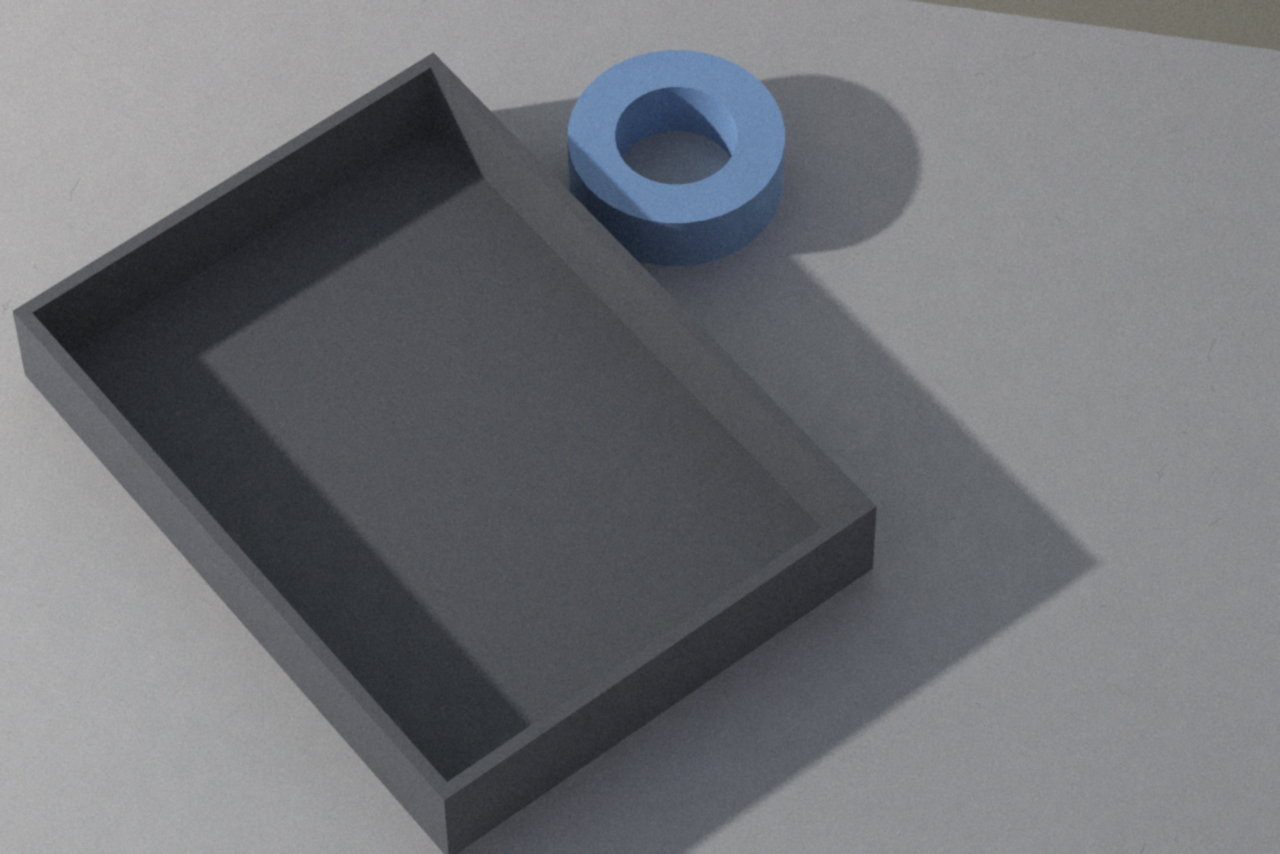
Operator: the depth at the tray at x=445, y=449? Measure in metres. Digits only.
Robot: 1.24
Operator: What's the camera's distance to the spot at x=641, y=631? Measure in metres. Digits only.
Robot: 1.21
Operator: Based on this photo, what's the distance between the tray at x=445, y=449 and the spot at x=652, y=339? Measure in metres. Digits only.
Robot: 0.06
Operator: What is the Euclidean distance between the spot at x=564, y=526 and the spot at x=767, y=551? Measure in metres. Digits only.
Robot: 0.05
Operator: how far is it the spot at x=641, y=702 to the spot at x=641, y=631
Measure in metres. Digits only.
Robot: 0.03
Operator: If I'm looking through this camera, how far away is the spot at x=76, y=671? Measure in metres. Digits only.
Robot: 1.20
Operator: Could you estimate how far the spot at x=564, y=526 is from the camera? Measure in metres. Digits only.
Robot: 1.22
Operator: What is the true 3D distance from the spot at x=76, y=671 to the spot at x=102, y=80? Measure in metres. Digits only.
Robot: 0.18
